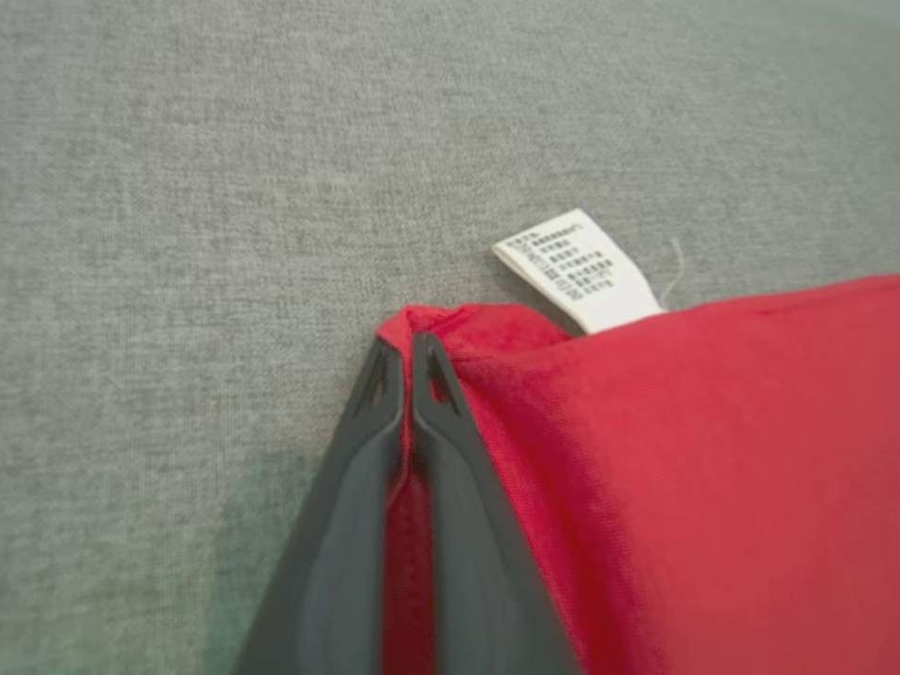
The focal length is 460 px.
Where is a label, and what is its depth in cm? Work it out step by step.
Pixel: (581, 269)
Endpoints: (533, 227), (628, 322)
Size in pixels = √((628 - 533)² + (322 - 227)²) = 134 px
Actual size ≈ 3.0 cm
Depth = focal length × actual size / size in pixels = 460 × 3.0 / 134 = 10.3 cm
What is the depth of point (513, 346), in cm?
9.8
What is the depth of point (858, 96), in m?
0.165
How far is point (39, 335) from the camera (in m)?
0.080
